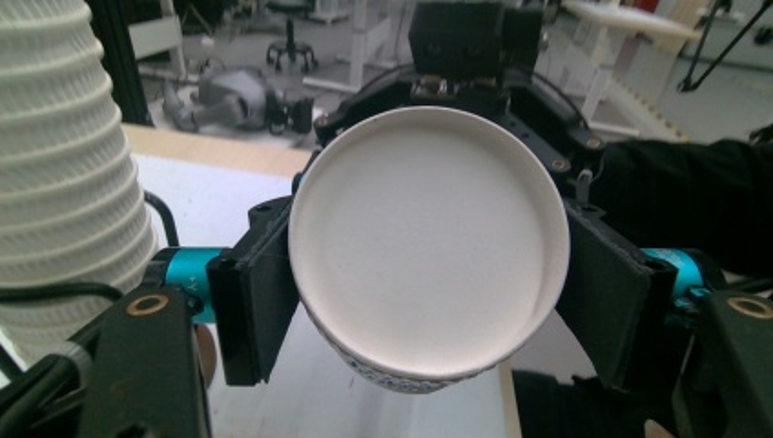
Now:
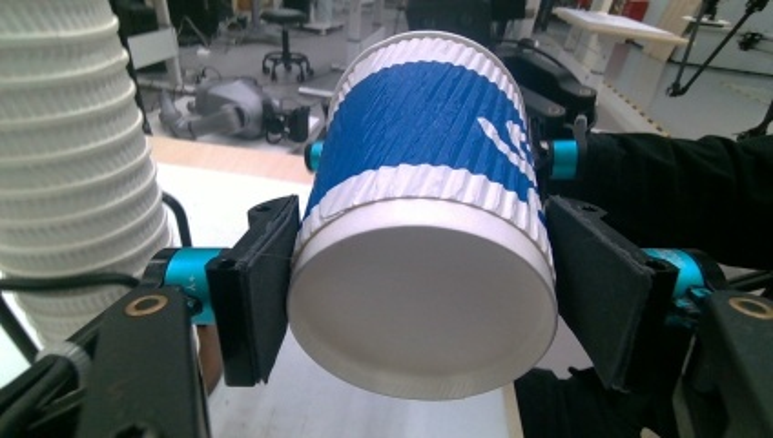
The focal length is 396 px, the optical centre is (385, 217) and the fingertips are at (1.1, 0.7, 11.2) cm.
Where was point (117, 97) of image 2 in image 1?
[89, 94]
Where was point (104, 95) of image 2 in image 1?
[73, 92]
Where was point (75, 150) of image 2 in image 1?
[53, 149]
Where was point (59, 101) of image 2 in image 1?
[19, 99]
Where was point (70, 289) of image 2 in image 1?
[43, 299]
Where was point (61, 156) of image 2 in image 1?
[38, 155]
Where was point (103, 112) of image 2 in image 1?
[71, 110]
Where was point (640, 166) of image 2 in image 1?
[650, 180]
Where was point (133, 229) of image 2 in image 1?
[111, 235]
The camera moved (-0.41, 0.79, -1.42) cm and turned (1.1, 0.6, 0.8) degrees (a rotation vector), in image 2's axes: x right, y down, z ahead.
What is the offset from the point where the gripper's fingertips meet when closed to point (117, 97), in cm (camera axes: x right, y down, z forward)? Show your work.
Same point in image 1: (89, 94)
Lens distortion: small
With the camera's turn undone = (89, 94) rotated by (-1.1, -0.6, -0.8) degrees = (83, 106)
Disparity in x = 83 - 117 = -34 px
Pixels from centre = 83 - 385 = -302 px
Depth = (focal length * move right - pixels from centre * move ahead) / disparity = (396 * (-0.41) - (-302) * (-1.42)) / (-34) = (-162.36 - 428.84) / (-34) = -591.2 / (-34) = 17.4 cm
Right of the camera = (x - centre x) * depth / focal length = (117 - 385) * 17.4 / 396 = -11.8 cm
Down from the camera = (y - centre y) * depth / focal length = (97 - 217) * 17.4 / 396 = -5.3 cm
From the fingertips = (right, down, depth) - fingertips = (-11.8, -5.3, 17.4) - (1.1, 0.7, 11.2) = (-12.9, -6.0, 6.2) cm
Would the fingertips close on that exact spot? no
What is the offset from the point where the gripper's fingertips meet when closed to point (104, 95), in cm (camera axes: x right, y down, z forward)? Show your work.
Same point in image 1: (73, 92)
Lens distortion: small
With the camera's turn undone = (73, 92) rotated by (-1.1, -0.6, -0.8) degrees = (66, 104)
Disparity in x = 66 - 104 = -38 px
Pixels from centre = 66 - 385 = -319 px
Depth = (focal length * move right - pixels from centre * move ahead) / disparity = (396 * (-0.41) - (-319) * (-1.42)) / (-38) = (-162.36 - 452.98) / (-38) = -615.34 / (-38) = 16.2 cm
Right of the camera = (x - centre x) * depth / focal length = (104 - 385) * 16.2 / 396 = -11.5 cm
Down from the camera = (y - centre y) * depth / focal length = (95 - 217) * 16.2 / 396 = -5.0 cm
From the fingertips = (right, down, depth) - fingertips = (-11.5, -5.0, 16.2) - (1.1, 0.7, 11.2) = (-12.6, -5.7, 5.0) cm
Would the fingertips close on that exact spot? no
